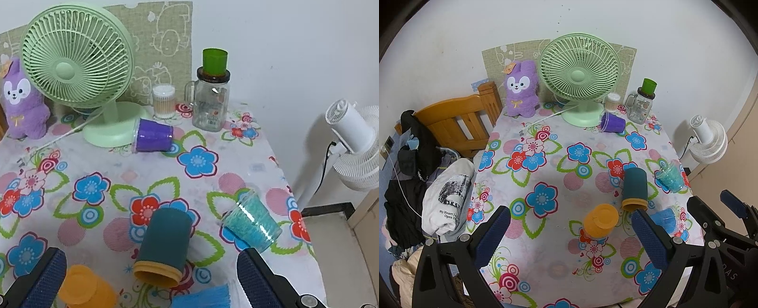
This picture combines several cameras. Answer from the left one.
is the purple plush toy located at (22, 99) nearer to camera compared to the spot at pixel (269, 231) No.
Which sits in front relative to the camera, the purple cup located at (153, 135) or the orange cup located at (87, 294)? orange cup
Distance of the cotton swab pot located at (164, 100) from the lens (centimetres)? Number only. 57.5
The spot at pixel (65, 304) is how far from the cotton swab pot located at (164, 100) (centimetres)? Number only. 47.8
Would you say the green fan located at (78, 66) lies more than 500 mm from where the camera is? No.
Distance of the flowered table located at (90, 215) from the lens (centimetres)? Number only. 38.7
